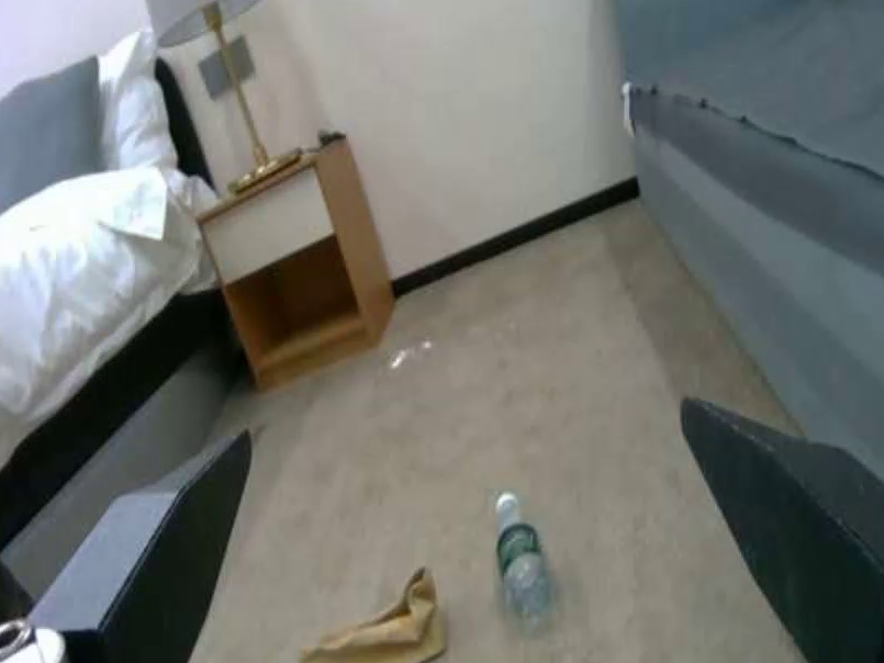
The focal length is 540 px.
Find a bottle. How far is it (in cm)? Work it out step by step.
Position in the image: (522, 554)
Edge pixels: (496, 562), (545, 553)
Apparent size = sqrt((545 - 496)^2 + (562 - 553)^2) = 50 px
True size: about 5.8 cm
Distance = focal length * true size / apparent size = 540 * 5.8 / 50 = 62.6 cm
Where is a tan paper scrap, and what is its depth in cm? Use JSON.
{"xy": [377, 642], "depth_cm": 66.0}
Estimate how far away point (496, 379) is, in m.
1.142
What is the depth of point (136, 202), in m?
1.278
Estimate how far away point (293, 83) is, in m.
1.699
